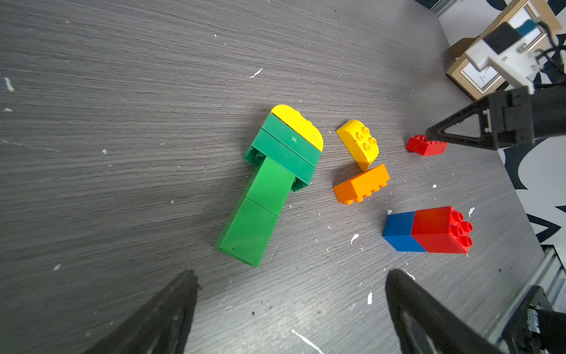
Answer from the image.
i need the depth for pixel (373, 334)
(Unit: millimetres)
Close to 203 mm.

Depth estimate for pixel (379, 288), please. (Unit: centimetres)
Estimated at 22.3 cm.

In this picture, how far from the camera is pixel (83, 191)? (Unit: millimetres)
Somewhere near 134 mm.

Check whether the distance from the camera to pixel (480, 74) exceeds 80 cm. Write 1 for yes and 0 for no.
0

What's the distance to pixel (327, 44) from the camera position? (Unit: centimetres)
Somewhere near 31.5 cm.

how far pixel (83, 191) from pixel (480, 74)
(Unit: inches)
31.7 in or so.

